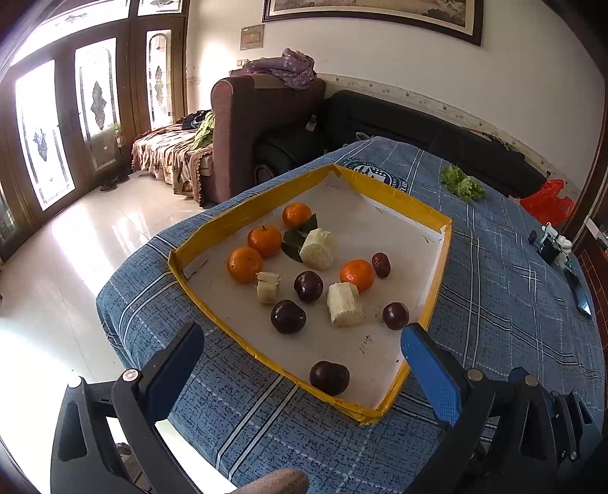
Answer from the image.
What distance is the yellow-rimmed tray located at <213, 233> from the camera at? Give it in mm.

241 mm

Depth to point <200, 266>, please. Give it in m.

0.236 m

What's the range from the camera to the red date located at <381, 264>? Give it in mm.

256 mm

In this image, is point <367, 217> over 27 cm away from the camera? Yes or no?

Yes

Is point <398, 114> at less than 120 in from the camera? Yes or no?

Yes

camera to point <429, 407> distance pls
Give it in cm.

15.3 cm

